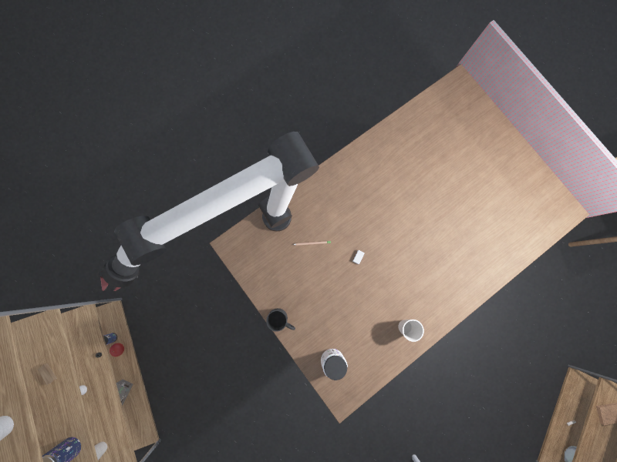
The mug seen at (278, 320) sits 1.21 metres from the camera.
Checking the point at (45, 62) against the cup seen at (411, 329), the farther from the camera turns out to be the point at (45, 62).
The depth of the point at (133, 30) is 2.14 metres.
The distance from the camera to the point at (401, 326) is 1.18 metres.
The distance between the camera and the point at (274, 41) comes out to 2.18 metres.
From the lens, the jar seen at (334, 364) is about 1.10 metres away.
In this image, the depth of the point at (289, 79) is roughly 2.14 metres.
